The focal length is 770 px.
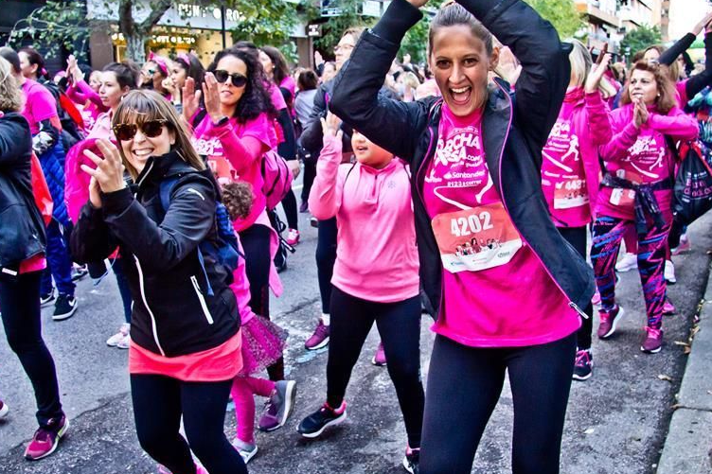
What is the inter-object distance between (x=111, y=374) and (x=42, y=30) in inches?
413

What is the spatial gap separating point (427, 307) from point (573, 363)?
1.70 feet

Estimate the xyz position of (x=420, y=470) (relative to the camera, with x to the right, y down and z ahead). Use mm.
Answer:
(206, 746, 2466)

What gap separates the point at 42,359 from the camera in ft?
13.1

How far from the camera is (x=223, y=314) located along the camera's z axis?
3049 mm

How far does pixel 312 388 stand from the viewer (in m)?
4.87

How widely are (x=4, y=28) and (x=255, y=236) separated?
49.5 feet

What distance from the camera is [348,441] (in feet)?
13.6

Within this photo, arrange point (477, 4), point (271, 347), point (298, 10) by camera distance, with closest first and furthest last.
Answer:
point (477, 4)
point (271, 347)
point (298, 10)

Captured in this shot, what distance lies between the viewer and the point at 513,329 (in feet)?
8.14

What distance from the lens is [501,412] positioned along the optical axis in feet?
14.6

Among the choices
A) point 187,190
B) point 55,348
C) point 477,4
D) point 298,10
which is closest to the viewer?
point 477,4

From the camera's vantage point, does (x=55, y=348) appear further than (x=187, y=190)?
Yes

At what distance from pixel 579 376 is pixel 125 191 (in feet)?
11.2

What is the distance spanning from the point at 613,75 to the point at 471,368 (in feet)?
26.3

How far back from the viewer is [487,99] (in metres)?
2.50

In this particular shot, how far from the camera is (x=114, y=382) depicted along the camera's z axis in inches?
196

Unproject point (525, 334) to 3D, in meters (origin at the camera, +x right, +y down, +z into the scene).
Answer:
(0.54, 0.31, 2.48)

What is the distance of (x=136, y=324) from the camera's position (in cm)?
304

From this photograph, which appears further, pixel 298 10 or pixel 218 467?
pixel 298 10

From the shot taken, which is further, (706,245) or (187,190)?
(706,245)

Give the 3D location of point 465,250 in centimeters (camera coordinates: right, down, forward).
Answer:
(35, 4, 250)

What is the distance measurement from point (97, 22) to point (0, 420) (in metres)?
13.0
